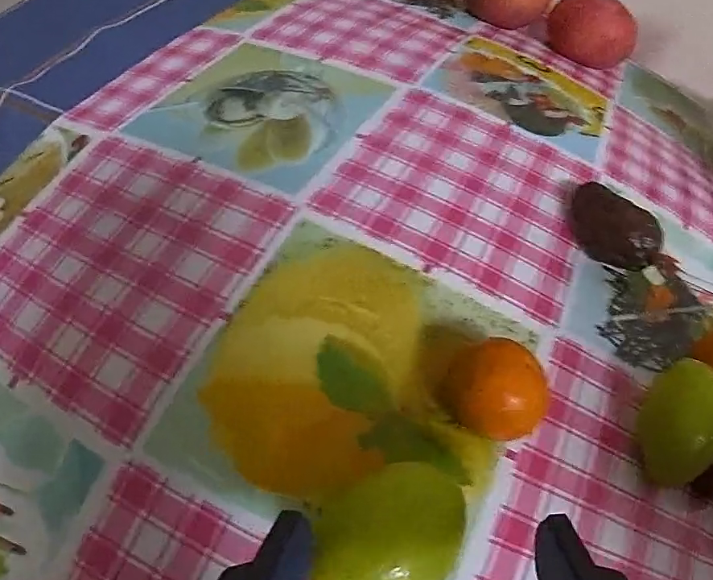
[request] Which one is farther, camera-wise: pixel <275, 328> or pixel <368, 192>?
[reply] Farther: pixel <368, 192>
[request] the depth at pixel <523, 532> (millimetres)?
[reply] 147 mm.
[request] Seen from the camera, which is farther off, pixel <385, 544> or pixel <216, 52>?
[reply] Pixel <216, 52>, it's more distant.
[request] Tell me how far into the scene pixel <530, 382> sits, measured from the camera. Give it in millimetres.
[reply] About 151 mm from the camera.
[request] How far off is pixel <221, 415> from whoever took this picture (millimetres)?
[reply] Estimated at 160 mm.
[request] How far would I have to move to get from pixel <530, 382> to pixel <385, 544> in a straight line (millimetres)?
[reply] Estimated: 71 mm.
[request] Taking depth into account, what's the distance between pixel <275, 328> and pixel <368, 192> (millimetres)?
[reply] Around 83 mm, point to point.
